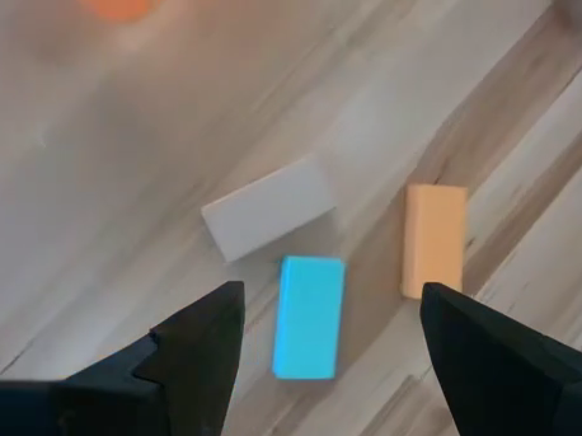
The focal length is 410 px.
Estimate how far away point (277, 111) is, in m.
0.206
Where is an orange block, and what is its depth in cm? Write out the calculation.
Pixel: (436, 202)
Edges: (404, 240), (462, 243)
Apparent span = √((462 - 404)² + (243 - 240)²) = 58 px
Real span ≈ 3.1 cm
Distance = focal length × real span / apparent span = 410 × 3.1 / 58 = 21.9 cm
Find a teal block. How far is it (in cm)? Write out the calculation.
Pixel: (313, 276)
Edges: (303, 379), (314, 257)
Apparent span = √((314 - 303)² + (379 - 257)²) = 122 px
Real span ≈ 6.1 cm
Distance = focal length × real span / apparent span = 410 × 6.1 / 122 = 20.5 cm
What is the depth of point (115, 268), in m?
0.191
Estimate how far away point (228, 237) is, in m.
0.191
